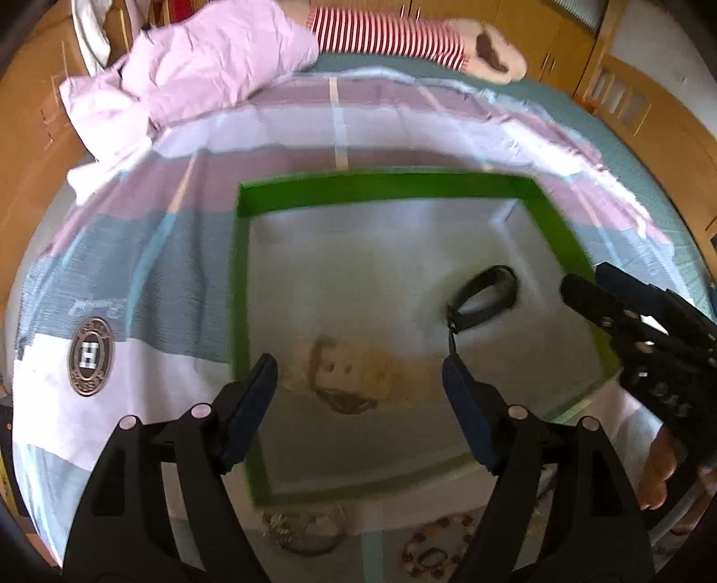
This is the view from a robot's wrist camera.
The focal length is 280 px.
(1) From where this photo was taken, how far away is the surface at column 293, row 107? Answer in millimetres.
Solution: 382 mm
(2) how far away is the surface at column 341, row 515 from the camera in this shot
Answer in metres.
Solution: 0.135 m
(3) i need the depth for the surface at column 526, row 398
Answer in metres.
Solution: 0.181 m
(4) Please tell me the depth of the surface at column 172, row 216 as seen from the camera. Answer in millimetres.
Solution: 244 mm
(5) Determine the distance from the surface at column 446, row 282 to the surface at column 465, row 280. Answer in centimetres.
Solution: 2.0 cm
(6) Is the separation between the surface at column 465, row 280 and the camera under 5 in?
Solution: no
